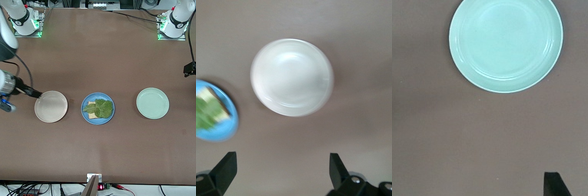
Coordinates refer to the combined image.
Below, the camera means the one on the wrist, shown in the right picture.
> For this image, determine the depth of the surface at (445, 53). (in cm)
about 53.8 centimetres
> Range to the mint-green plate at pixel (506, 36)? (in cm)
about 52.7 centimetres
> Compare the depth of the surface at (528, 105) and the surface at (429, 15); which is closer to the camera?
the surface at (429, 15)
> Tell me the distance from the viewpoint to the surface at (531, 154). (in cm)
about 63.0 centimetres
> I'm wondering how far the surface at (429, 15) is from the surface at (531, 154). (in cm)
about 34.3 centimetres
